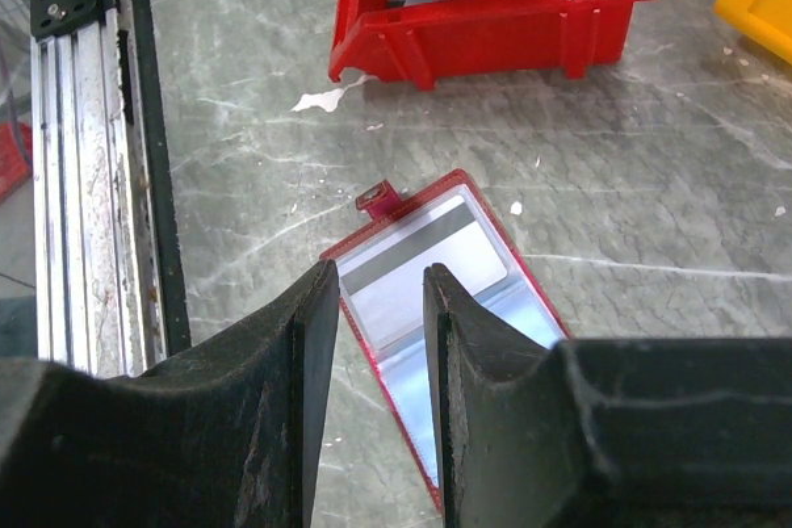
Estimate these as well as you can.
With the gripper as reference, the bin at (572, 28) sits to the right.
The bin at (572, 28) lies at roughly 25.9 centimetres from the camera.
